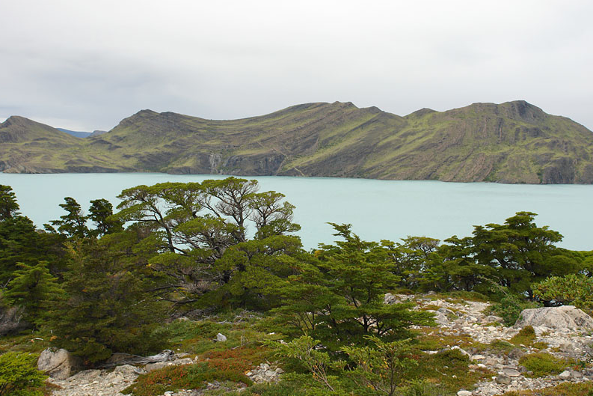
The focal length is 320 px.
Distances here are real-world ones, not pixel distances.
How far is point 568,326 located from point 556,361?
11.6 feet

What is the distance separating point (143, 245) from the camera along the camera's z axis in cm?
2209

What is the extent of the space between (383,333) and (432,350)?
7.70 ft

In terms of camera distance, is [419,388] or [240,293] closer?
[419,388]

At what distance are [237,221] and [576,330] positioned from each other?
20797 mm

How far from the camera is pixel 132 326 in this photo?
41.6 feet

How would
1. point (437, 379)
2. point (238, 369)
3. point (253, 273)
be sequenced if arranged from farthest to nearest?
point (253, 273)
point (238, 369)
point (437, 379)

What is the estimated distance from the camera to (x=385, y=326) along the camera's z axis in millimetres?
11174

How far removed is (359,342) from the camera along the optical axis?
10.2 meters

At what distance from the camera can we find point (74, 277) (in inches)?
478

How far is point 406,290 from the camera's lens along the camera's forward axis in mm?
25940

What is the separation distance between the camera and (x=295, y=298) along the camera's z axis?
11107 mm

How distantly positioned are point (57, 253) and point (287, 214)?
1987cm

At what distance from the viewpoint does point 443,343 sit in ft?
42.4

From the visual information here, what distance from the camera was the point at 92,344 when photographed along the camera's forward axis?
1150cm

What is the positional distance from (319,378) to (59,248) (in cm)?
2887

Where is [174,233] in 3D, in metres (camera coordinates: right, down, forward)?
(-9.22, 2.75, 24.00)

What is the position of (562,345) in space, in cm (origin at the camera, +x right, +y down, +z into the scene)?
(901, 503, 1128)

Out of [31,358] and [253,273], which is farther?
[253,273]

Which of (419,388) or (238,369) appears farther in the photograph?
(238,369)

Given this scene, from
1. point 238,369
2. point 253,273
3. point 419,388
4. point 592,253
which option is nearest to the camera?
point 419,388

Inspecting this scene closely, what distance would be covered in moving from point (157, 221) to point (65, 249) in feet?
25.8

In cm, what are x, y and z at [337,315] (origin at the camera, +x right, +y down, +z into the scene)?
(125, 363, 995)
